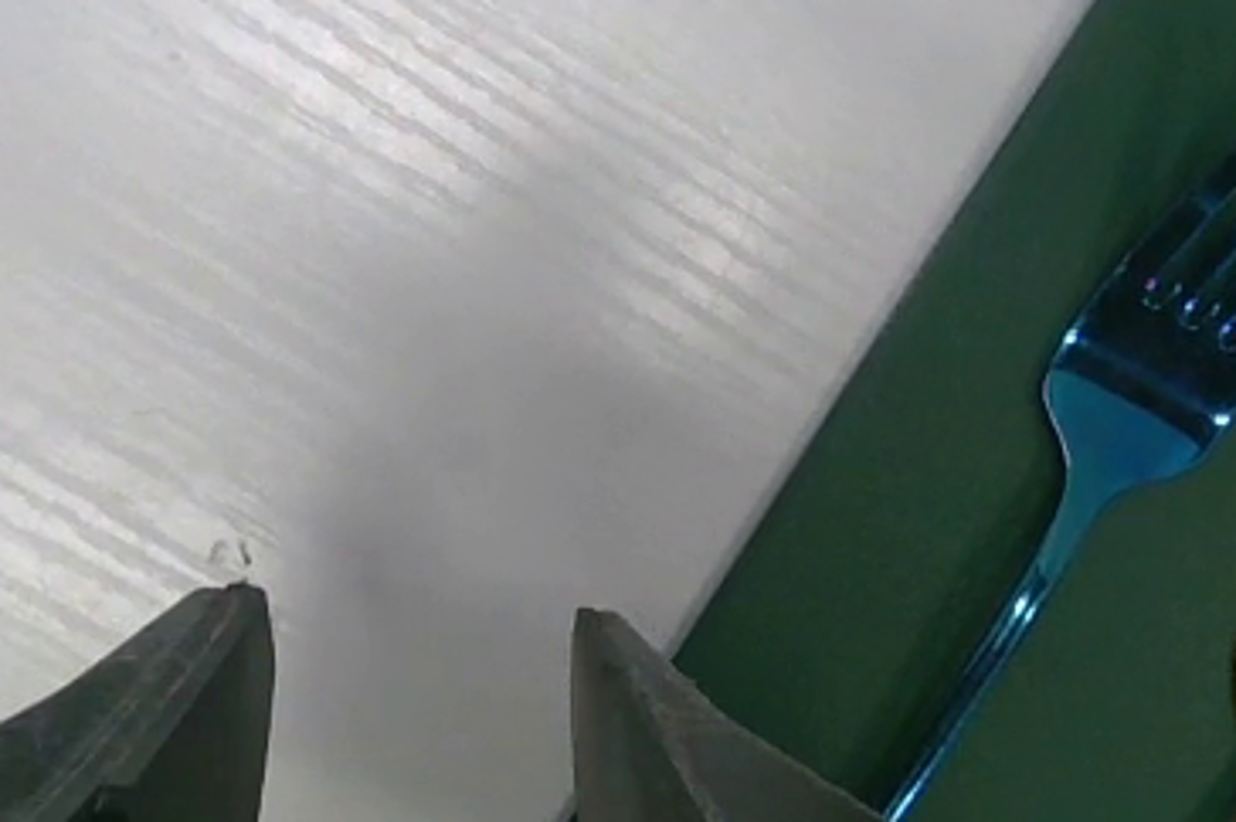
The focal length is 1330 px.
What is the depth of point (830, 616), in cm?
17.7
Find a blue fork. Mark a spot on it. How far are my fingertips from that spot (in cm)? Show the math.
Where the fingertips would meet: pixel (411, 626), depth: about 15.0 cm
Blue fork: pixel (1196, 314), depth: about 16.4 cm
Ahead = object depth - fingertip depth = 16.4 - 15.0 = 1.4 cm
Right of the fingertips: about 9.7 cm
Down from the fingertips: about -3.7 cm
Total distance = sqrt(ahead^2 + right^2 + down^2) = sqrt(1.4^2 + 9.7^2 + (-3.7)^2) = 10.5 cm
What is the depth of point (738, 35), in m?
0.166
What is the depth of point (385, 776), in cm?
18.5
